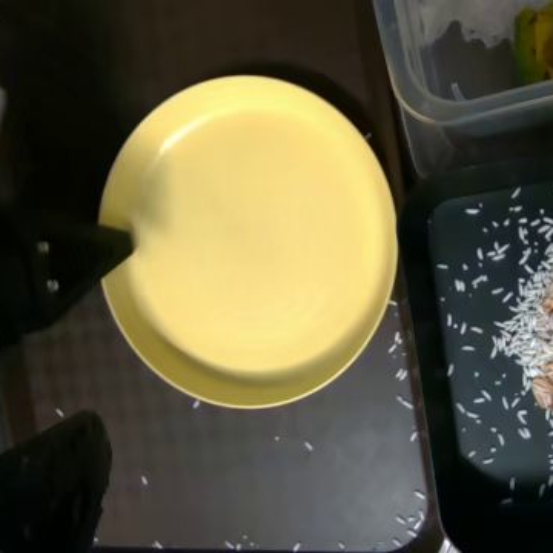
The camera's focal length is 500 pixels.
Input: Suppose the right side of the image were blacked out. Would the part of the black tray seen at [444, 235] be hidden? Return JSON.
Output: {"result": "yes"}
Input: A card covers exactly one half of the image, right or left. Which half must it be if the part of the black tray seen at [444, 235] is hidden? Return JSON.
Output: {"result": "right"}
